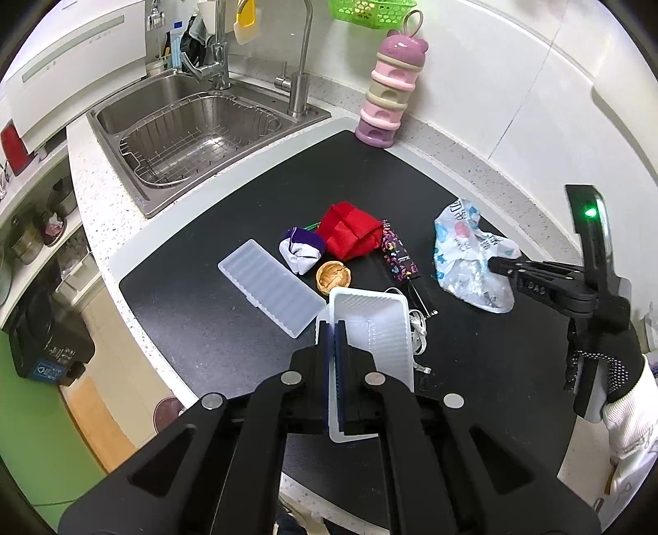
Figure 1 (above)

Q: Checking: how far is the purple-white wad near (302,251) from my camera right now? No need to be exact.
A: 24 cm.
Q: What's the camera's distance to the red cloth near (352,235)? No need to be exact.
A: 25 cm.
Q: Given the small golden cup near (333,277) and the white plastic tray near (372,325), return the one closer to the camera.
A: The white plastic tray.
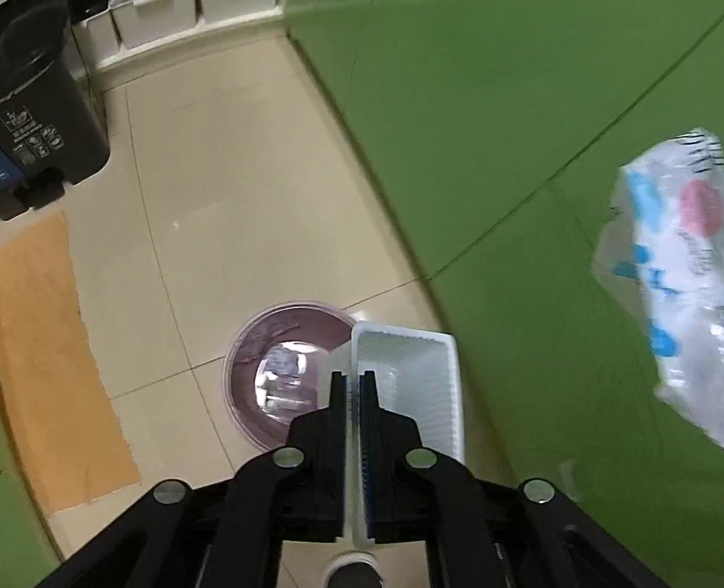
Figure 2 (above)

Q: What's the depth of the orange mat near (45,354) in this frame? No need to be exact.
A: 56 cm.
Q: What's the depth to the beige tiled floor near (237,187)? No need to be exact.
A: 73 cm.
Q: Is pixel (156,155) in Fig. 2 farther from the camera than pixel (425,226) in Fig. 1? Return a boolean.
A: True
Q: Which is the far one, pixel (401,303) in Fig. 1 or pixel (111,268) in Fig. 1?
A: Pixel (111,268) in Fig. 1.
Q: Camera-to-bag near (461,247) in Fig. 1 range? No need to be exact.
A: 26 cm.
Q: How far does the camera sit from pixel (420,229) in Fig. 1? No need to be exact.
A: 33 cm.
